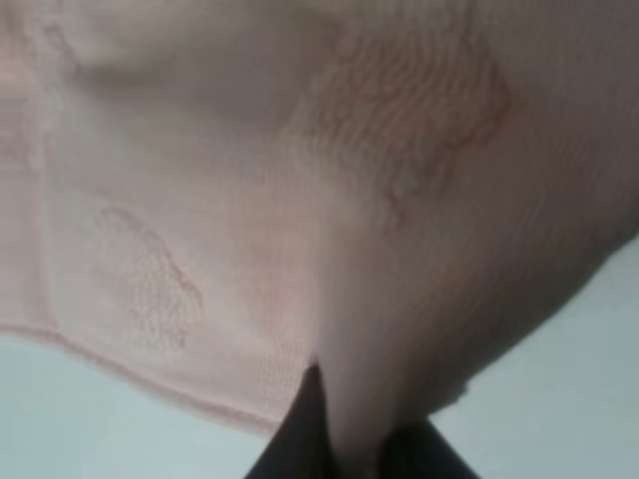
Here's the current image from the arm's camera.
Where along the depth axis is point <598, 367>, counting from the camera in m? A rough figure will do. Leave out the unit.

0.14

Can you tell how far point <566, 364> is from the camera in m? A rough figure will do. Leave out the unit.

0.14

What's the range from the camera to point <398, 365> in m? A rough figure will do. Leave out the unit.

0.10

